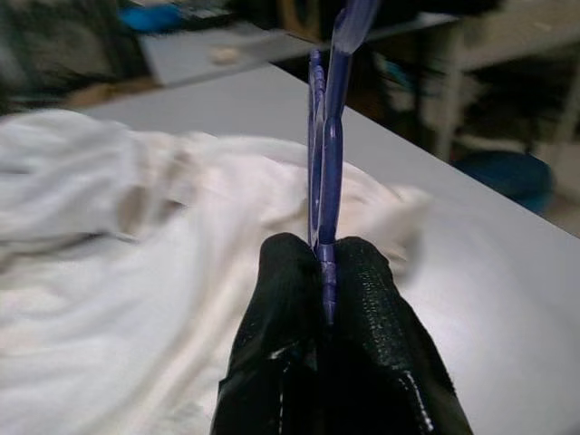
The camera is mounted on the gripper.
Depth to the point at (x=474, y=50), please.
89.1 centimetres.

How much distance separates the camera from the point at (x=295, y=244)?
8.5 centimetres.

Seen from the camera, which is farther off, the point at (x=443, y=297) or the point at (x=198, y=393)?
The point at (x=443, y=297).

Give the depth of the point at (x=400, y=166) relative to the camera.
35.0 centimetres.

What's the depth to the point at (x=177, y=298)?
20.7 centimetres.

